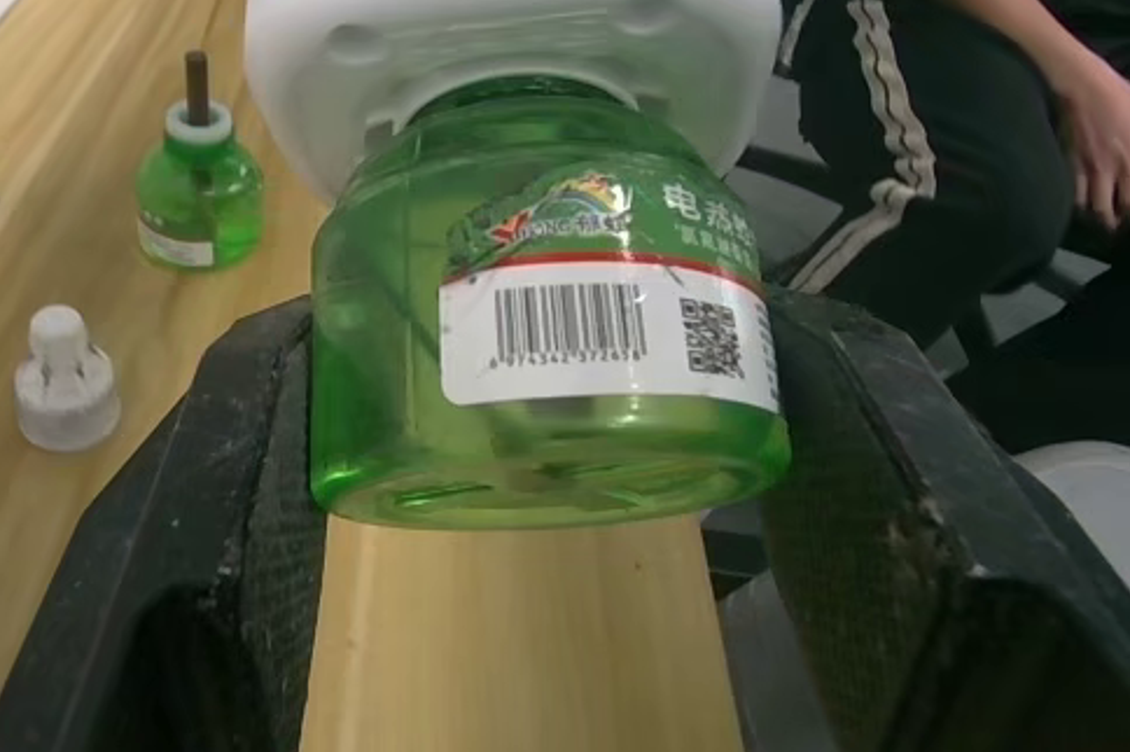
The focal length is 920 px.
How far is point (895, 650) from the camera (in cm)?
6.4
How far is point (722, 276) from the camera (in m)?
0.076
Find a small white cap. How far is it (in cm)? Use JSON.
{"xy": [66, 381], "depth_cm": 23.3}
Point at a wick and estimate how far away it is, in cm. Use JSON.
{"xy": [197, 85], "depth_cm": 28.6}
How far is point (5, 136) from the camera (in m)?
0.336
